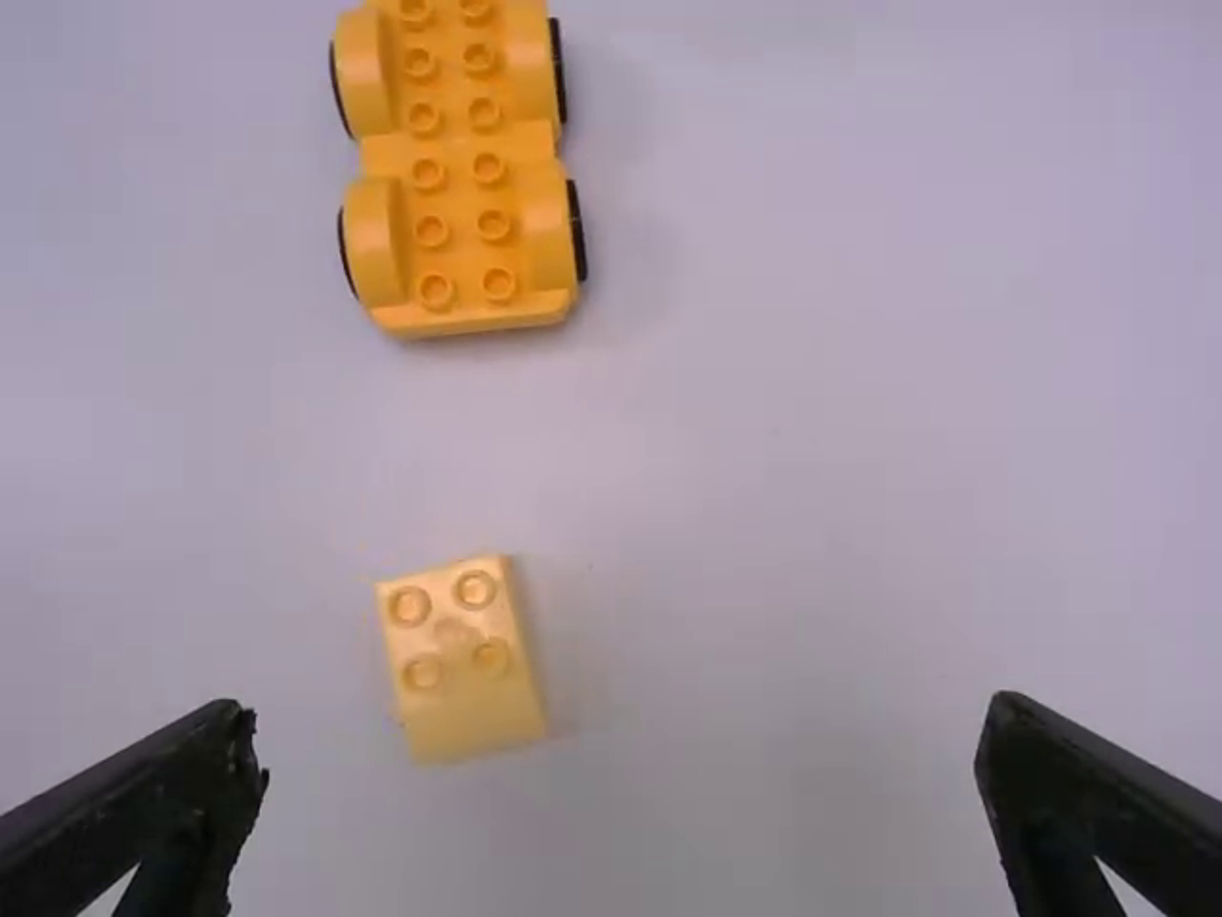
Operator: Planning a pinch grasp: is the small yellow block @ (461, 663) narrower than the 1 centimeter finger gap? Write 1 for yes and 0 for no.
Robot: 0
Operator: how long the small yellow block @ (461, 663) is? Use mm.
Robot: About 45 millimeters
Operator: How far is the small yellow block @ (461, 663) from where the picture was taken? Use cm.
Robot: About 17 centimeters
